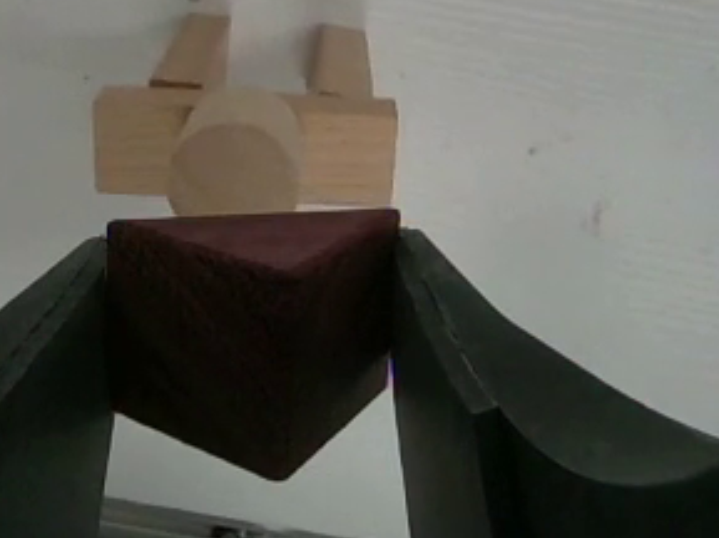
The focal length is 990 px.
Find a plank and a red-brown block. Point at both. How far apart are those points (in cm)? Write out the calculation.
Plank: pixel (133, 140), depth ≈ 24.4 cm
Red-brown block: pixel (252, 357), depth ≈ 12.5 cm
Difference in the image plane ≈ 4.3 cm
Depth difference = 24.4 - 12.5 = 11.9 cm
Straight-line distance = √(difference in the image plane² + depth difference²) = √(4.3² + 11.9²) = 12.7 cm
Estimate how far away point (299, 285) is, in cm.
12.4
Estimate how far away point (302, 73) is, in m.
0.33
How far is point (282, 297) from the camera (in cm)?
12.3
